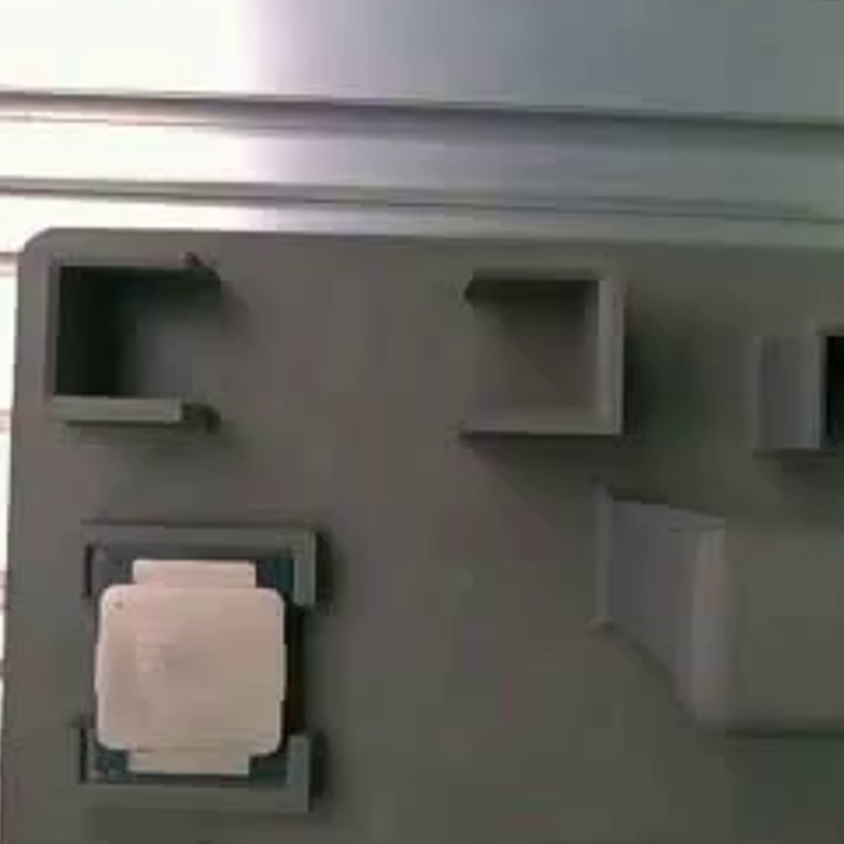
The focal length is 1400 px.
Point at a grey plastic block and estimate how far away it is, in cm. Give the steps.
Location: (775, 621)
Edges: (729, 733), (761, 525)
Size in the image = √((761 − 729)² + (733 − 525)²) = 210 px
Actual size ≈ 3.0 cm
Depth = focal length × actual size / size in the image = 1400 × 3.0 / 210 = 20.0 cm
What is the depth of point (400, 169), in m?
0.345
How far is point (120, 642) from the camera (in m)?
0.320
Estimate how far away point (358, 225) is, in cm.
34.5
